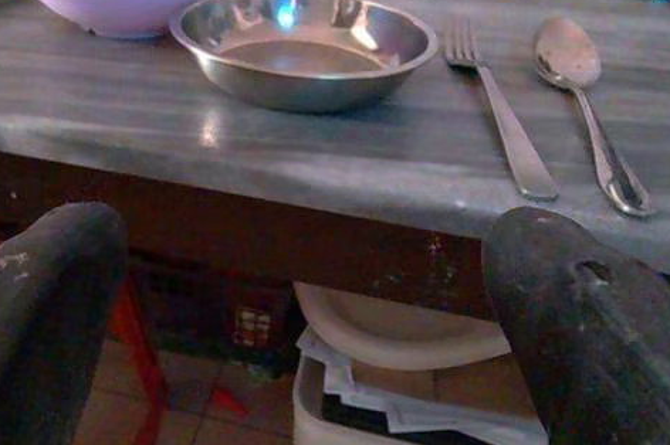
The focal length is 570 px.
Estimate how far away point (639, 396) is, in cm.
6.2
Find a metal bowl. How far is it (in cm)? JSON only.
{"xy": [286, 50], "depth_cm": 33.8}
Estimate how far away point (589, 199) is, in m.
0.240
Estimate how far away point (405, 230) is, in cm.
24.4
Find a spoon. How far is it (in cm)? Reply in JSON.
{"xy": [567, 58], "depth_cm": 33.5}
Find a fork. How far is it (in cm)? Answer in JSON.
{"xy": [535, 182], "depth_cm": 24.2}
